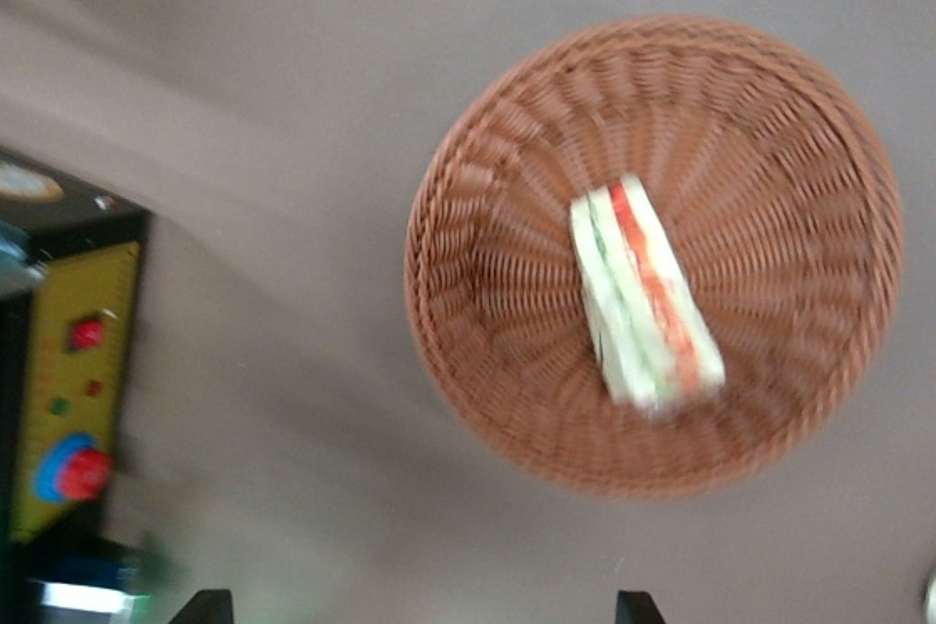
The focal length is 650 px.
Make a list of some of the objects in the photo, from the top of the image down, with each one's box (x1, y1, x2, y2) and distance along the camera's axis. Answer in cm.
brown wicker basket: [405, 17, 903, 497], 40.7 cm
wrapped sandwich: [571, 176, 725, 415], 34.6 cm

